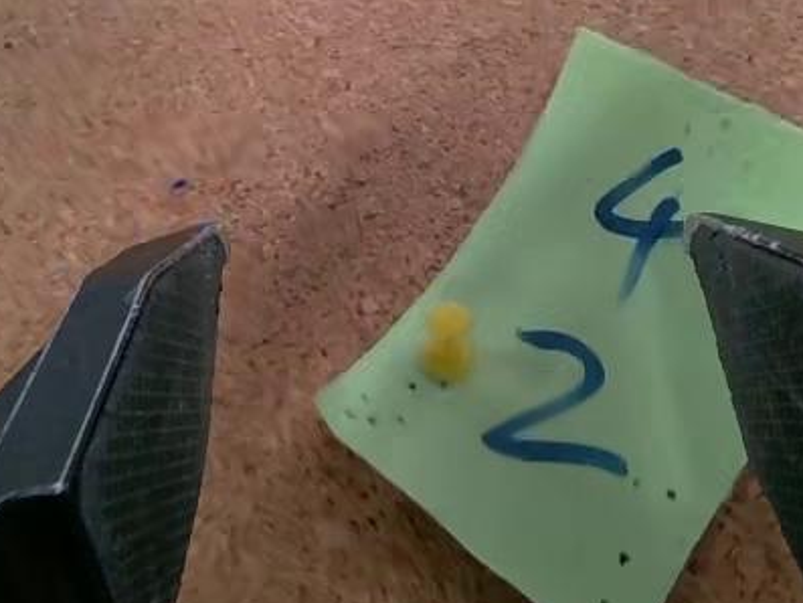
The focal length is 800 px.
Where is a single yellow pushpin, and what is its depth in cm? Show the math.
Pixel: (448, 338)
Edge pixels: (448, 302), (448, 383)
Size in pixels = 383 − 302 = 81 px
Physical size ≈ 1.2 cm
Depth = focal length × physical size ÷ size in pixels = 800 × 1.2 ÷ 81 = 11.9 cm
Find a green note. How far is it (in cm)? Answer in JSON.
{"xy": [636, 330], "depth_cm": 11.8}
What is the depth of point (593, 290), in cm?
12.2
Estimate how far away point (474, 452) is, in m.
0.112
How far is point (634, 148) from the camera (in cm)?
13.5
